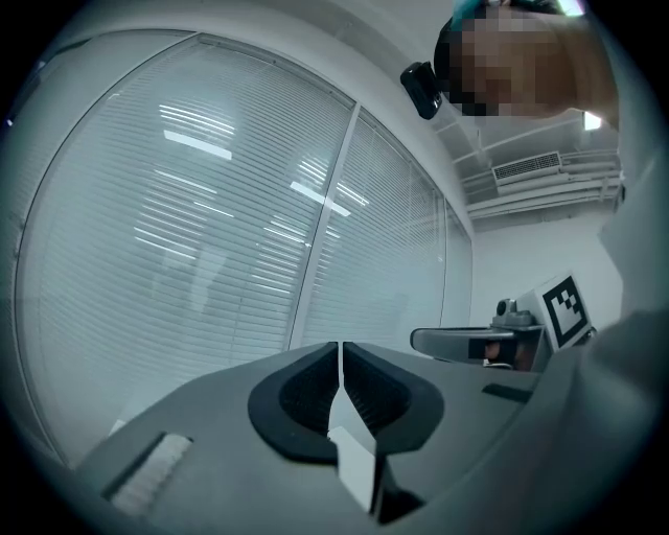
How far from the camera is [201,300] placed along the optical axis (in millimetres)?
324

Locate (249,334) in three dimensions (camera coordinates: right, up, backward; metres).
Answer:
(-0.242, -0.190, -0.387)

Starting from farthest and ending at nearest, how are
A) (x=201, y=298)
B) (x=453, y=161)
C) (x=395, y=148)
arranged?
(x=453, y=161)
(x=395, y=148)
(x=201, y=298)

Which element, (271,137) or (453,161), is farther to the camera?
(453,161)

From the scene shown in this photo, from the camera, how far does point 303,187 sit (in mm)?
506

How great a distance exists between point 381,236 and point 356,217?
0.153 m

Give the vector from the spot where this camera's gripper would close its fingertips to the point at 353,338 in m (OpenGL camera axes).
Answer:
(0.059, -0.222, -0.465)

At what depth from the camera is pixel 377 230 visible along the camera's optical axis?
0.689 m

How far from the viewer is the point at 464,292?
141.3 centimetres

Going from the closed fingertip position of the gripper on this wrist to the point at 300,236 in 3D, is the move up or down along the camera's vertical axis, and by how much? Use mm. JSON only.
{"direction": "up", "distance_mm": 150}

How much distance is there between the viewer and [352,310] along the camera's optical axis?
0.581 m

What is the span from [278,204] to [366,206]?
1.245ft

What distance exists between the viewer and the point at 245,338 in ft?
1.245

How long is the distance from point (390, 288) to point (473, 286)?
1.780 m

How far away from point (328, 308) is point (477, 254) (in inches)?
91.22

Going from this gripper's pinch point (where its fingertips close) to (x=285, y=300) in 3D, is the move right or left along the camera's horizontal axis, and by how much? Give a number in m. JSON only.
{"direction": "left", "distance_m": 0.159}

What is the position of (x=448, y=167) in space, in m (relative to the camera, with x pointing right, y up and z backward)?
(1.360, 1.199, -1.483)

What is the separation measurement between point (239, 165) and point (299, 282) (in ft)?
1.345

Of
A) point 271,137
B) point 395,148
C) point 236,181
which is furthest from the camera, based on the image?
point 395,148

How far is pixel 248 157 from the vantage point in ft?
1.312

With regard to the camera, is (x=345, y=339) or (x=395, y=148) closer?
(x=345, y=339)

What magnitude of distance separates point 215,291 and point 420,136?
6.071 ft

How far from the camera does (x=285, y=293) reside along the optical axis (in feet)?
1.499

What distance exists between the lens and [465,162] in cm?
161.7

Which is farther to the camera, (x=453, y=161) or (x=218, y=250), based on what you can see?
(x=453, y=161)

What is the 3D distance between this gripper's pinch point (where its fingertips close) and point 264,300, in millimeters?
377

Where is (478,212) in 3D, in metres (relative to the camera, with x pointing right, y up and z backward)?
(1.905, 0.727, -1.636)
